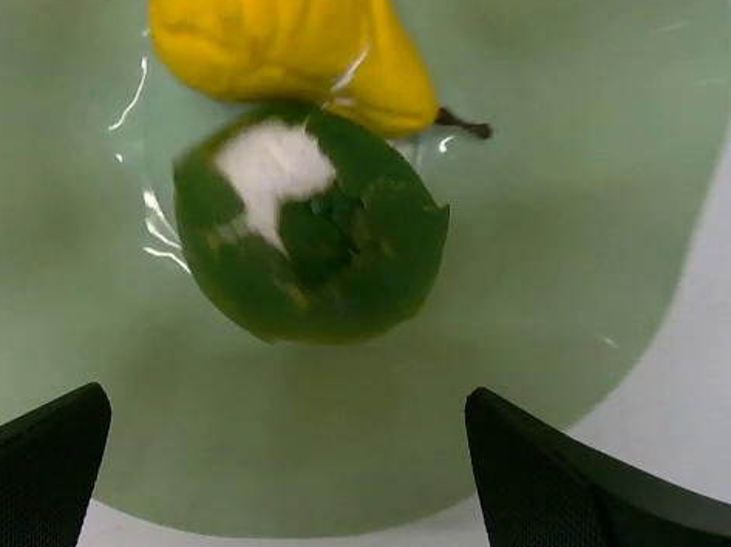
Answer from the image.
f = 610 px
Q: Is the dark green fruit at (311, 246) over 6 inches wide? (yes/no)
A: No
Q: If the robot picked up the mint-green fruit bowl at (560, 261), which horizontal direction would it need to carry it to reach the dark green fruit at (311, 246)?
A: left
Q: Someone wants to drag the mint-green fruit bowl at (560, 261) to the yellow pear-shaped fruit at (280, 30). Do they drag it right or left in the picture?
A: left
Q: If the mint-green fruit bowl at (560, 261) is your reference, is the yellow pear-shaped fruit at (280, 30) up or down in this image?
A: up
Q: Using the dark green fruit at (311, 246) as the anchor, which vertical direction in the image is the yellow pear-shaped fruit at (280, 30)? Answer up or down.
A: up
